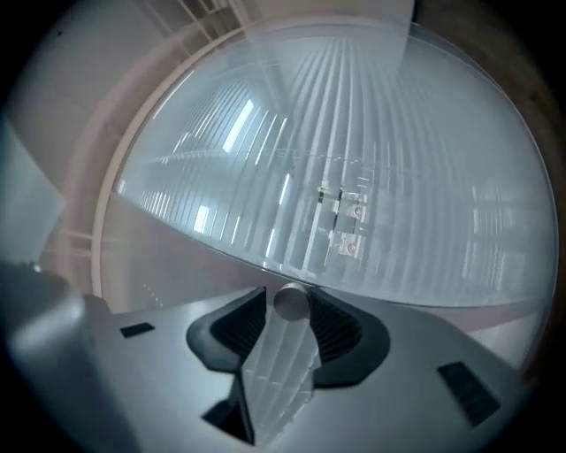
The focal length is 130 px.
Prompt: Camera-to-small round knob near (290, 303) range in cm? A rough figure will do. Reply in plain English.
Response: That's 10cm.

Prompt: The surface at (397, 178) and the surface at (207, 213): which one is nearer to the camera? Reply in plain English.
Response: The surface at (397, 178) is nearer the lens.

Prompt: Which has more distance from the camera: the surface at (317, 224) or the surface at (225, 172)? Reply in plain English.
Response: The surface at (225, 172) lies farther out.

Prompt: What's the depth to the surface at (346, 262) in cm? A rough figure will do. Reply in plain English.
Response: Around 14cm.

